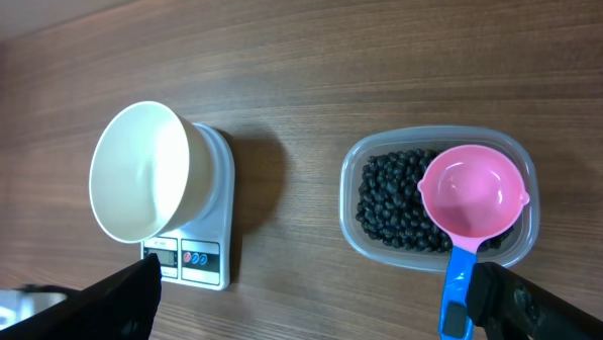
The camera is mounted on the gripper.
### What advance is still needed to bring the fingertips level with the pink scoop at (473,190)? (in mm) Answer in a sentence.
Along where the gripper points, the separation between its tips and the pink scoop at (473,190) is 170 millimetres.

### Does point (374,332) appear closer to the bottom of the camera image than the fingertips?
Yes.

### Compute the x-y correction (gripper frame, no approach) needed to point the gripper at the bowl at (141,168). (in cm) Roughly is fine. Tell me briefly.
Shift 25 centimetres to the left and 13 centimetres down.

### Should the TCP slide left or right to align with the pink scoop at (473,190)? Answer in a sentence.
To center on the pink scoop at (473,190), the arm must translate right.

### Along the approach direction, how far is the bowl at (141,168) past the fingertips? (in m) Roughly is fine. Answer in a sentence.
The along-axis distance from the fingertips to the bowl at (141,168) works out to 0.33 metres.

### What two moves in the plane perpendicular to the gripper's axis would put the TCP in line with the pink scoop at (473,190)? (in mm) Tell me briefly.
It's 129 millimetres to the right and 70 millimetres down.

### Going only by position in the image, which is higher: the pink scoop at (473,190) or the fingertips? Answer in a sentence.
In the image, the pink scoop at (473,190) appears higher than the fingertips.

